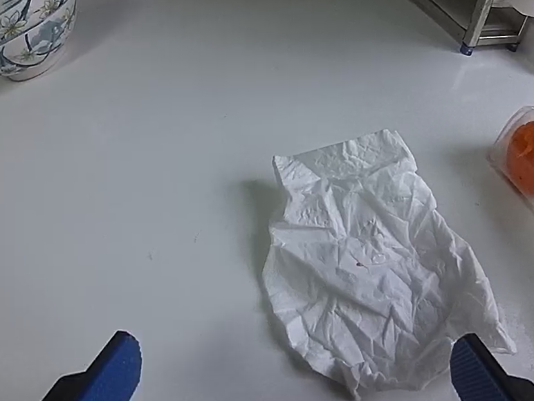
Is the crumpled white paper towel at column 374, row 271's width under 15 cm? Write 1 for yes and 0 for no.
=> 1
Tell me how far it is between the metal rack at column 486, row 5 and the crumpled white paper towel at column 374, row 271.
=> 26.0 cm.
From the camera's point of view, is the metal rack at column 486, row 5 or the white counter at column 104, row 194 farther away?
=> The metal rack.
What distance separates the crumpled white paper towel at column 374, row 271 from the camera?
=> 19.4 cm.
